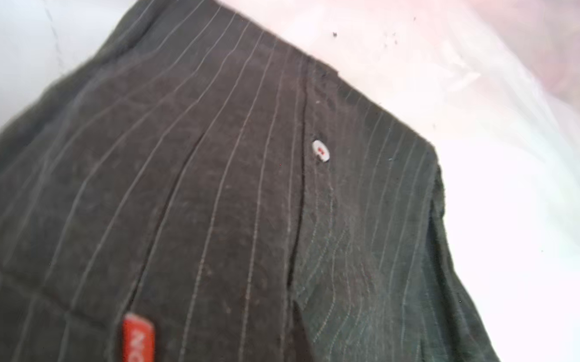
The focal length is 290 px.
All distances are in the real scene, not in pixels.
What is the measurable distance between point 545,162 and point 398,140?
0.23 metres

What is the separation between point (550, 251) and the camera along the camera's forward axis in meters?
0.33

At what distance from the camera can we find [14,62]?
17.5 centimetres

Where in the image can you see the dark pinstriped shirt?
(211, 190)

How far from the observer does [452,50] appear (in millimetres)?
362

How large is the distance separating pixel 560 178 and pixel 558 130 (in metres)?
0.07

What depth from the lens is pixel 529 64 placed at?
419 millimetres

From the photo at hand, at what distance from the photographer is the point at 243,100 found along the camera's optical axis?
181mm

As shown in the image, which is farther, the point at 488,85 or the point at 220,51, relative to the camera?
the point at 488,85

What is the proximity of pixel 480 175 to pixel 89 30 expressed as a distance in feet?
1.25

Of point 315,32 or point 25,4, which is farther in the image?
point 315,32

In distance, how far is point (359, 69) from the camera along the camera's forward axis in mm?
294

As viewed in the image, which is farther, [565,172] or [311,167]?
[565,172]

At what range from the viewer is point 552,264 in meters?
0.32

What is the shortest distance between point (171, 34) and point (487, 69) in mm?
382

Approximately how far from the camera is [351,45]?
299mm

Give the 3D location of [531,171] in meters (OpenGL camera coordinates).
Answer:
(0.275, 0.012, -0.354)

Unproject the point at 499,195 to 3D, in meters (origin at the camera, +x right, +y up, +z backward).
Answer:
(0.217, -0.013, -0.323)
